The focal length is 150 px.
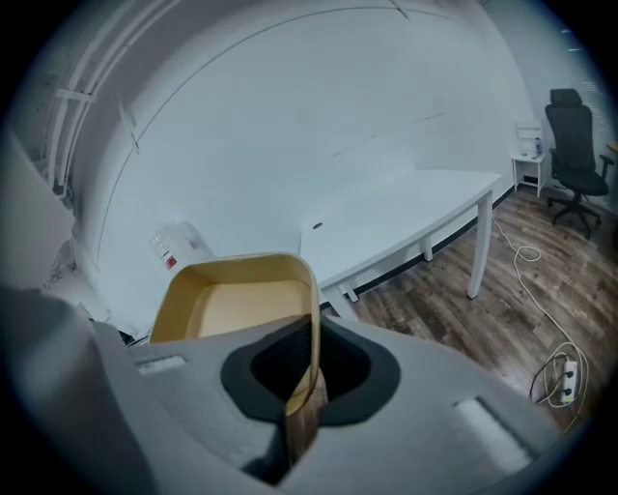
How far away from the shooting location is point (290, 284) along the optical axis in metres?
0.145

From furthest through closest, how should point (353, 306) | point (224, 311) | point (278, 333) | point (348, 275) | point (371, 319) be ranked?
1. point (353, 306)
2. point (371, 319)
3. point (348, 275)
4. point (224, 311)
5. point (278, 333)

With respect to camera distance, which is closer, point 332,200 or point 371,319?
point 332,200

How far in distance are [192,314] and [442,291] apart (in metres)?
1.477

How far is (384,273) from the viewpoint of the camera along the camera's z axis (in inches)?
52.53

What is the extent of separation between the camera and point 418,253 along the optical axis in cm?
126.7

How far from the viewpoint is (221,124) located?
0.708 m

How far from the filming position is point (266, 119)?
0.726 m

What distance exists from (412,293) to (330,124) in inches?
56.29

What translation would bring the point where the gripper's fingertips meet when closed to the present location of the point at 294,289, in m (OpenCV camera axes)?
(-0.008, -0.009, 0.036)

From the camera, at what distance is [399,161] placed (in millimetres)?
846

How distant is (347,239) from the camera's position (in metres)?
0.577

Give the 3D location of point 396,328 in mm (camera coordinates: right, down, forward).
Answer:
(650, 622, 922)

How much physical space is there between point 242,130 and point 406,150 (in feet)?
3.646

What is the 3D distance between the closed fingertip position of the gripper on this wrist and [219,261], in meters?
0.103

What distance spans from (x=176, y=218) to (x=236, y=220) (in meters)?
0.563

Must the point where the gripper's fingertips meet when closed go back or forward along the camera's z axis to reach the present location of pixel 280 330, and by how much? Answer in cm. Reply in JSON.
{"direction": "back", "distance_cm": 2.8}

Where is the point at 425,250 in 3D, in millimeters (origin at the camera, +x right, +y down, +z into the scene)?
(1122, 49, 1207)

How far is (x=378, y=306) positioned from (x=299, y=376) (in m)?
1.318

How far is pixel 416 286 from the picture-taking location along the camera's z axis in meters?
1.098

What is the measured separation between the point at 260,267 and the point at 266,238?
93.4 cm

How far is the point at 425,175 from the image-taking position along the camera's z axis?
2.271 ft

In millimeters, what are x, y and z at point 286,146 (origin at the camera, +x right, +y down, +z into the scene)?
(-149, -621, 803)

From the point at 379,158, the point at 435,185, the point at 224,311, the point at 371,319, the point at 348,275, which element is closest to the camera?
the point at 224,311

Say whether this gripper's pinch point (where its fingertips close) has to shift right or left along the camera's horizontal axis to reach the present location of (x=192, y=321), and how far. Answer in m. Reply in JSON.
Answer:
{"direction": "left", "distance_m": 0.134}

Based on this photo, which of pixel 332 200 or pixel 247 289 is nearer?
pixel 247 289

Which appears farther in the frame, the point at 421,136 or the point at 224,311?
the point at 421,136
